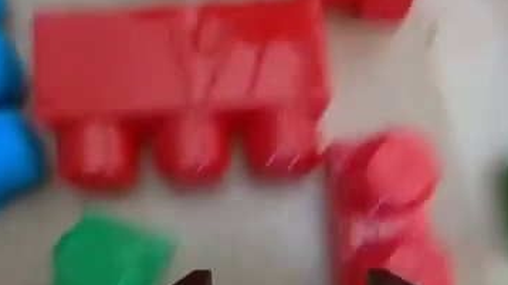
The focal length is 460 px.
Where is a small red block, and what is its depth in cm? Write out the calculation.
Position in the image: (382, 168)
Endpoints: (333, 229), (426, 218)
Size in pixels = √((426 - 333)² + (229 - 218)²) = 94 px
Physical size ≈ 3.0 cm
Depth = focal length · physical size / size in pixels = 460 · 3.0 / 94 = 14.7 cm
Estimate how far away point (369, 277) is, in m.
0.10
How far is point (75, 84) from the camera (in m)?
0.14
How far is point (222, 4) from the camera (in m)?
0.15
